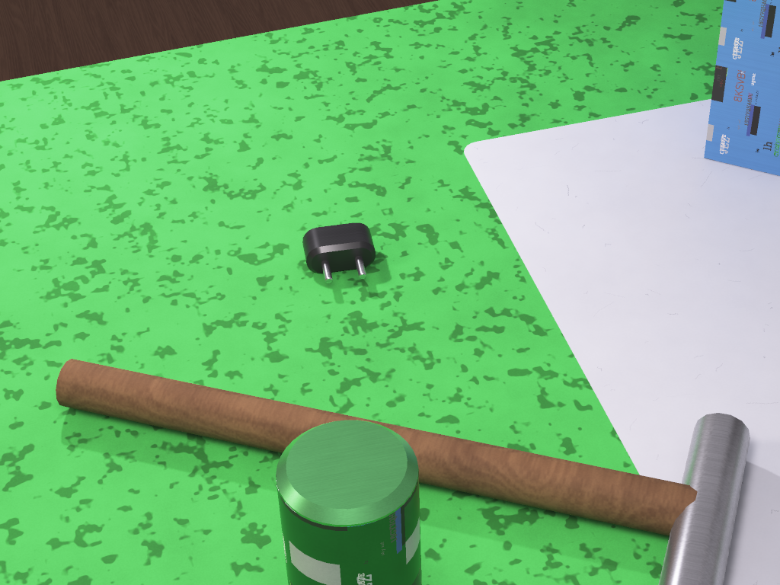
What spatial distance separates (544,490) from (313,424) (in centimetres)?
11.6

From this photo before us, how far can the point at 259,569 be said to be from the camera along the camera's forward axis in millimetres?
688

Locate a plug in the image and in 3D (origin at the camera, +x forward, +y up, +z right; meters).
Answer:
(339, 249), at (0.838, 0.024, -0.028)

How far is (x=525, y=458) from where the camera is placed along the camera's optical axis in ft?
2.298

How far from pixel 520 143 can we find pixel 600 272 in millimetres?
134

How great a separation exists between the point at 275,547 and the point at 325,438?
0.151m

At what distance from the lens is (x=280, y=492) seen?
1.800 feet

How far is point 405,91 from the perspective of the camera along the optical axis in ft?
3.260

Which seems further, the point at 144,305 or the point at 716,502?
the point at 144,305

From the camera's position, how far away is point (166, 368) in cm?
79.4

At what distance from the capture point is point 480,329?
81.0 centimetres

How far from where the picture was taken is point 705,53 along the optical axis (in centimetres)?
101.8

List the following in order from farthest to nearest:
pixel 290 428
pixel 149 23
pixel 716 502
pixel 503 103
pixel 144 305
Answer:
pixel 149 23 → pixel 503 103 → pixel 144 305 → pixel 290 428 → pixel 716 502

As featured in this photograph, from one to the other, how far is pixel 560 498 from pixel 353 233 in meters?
0.224

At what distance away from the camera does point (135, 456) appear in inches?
29.32

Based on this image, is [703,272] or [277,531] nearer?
[277,531]

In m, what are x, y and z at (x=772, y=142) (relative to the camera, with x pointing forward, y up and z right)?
(0.894, 0.090, 0.229)

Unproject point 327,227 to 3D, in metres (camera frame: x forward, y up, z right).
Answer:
(0.850, 0.037, -0.035)
